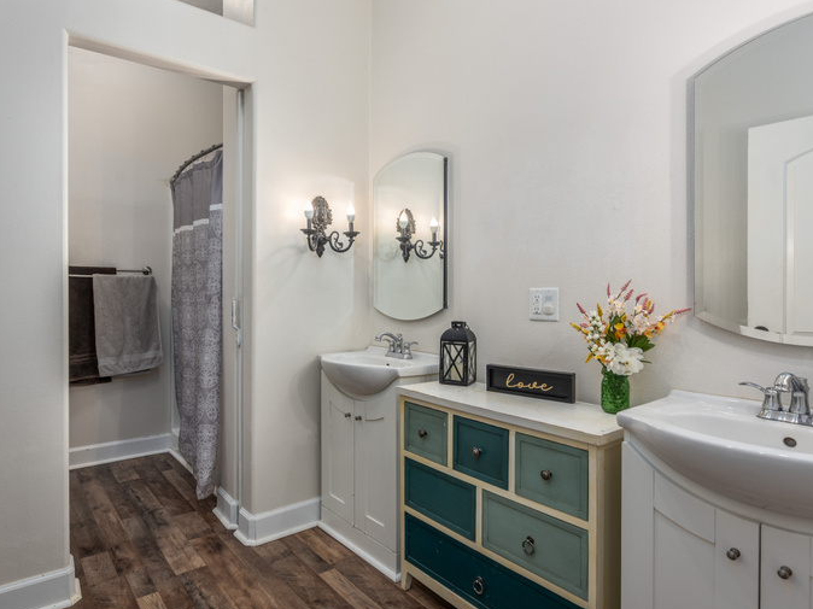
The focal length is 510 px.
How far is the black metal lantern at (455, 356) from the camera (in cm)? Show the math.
Edge pixels: (458, 320), (457, 385)
Real size ≈ 25.8 cm
Size in the image = √((458 - 457)² + (385 - 320)²) = 65 px
Distance from the camera = focal length × real size / size in the image = 510 × 25.8 / 65 = 202.4 cm
